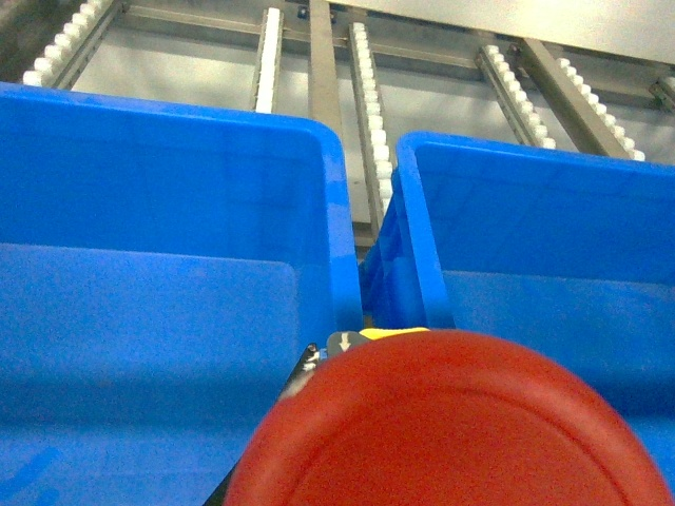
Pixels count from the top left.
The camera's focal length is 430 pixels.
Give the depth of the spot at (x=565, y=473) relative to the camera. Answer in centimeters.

6.7

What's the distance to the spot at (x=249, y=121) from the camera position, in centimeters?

29.6

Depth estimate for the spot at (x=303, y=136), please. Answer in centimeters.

30.4

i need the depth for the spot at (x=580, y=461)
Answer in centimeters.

6.8

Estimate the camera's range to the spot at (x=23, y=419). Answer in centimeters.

30.0

